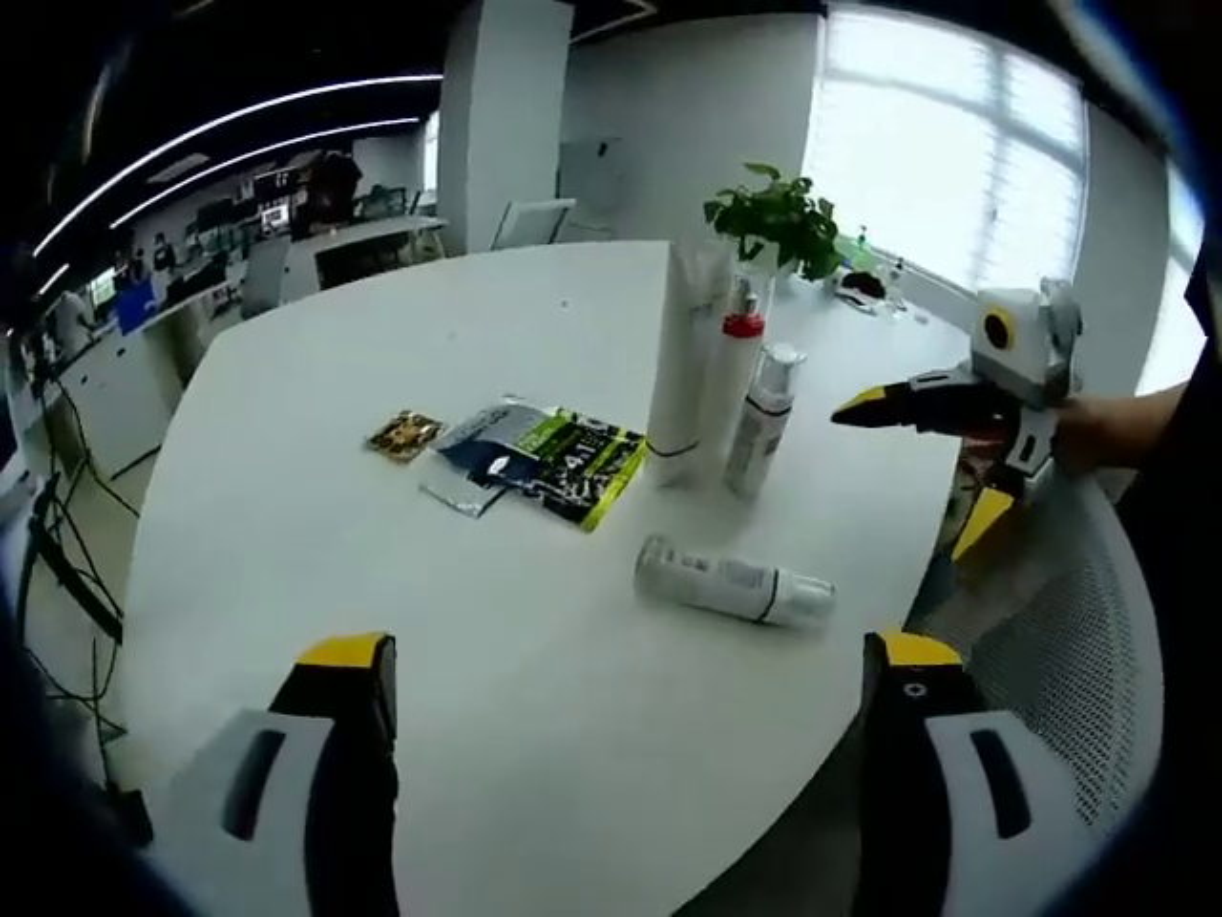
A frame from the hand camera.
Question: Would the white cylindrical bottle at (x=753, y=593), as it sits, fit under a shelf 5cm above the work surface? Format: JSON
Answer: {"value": true}

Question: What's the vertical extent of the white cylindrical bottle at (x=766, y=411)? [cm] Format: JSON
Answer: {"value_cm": 12.2}

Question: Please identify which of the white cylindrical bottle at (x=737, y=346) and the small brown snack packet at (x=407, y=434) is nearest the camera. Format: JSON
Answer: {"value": "white cylindrical bottle"}

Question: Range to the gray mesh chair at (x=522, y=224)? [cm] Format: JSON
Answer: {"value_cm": 113.3}

